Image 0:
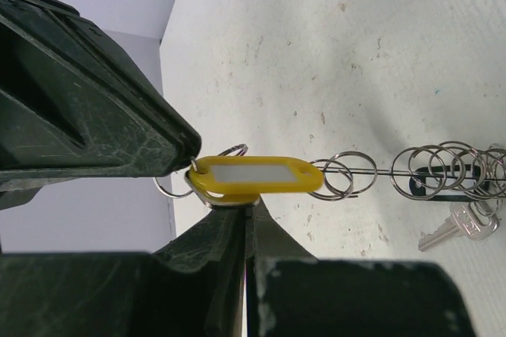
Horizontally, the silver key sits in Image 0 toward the right.
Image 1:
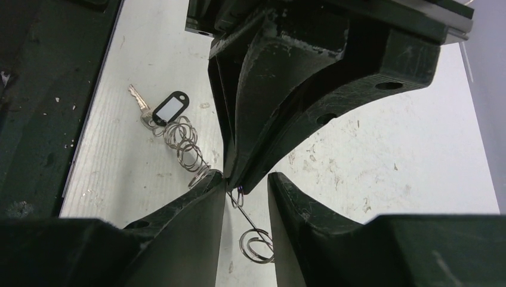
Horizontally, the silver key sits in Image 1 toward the left.
